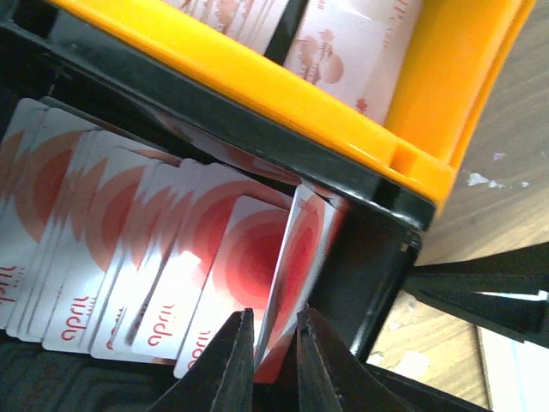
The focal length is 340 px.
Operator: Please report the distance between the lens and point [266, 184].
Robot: 14.5 centimeters
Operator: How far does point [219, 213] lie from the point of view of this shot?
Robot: 14.0 centimeters
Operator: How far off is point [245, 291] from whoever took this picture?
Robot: 14.6 centimeters
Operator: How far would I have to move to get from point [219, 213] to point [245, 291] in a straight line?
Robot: 3.6 centimeters
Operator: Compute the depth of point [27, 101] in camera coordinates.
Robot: 12.0 centimeters
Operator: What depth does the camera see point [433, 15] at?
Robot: 15.2 centimeters
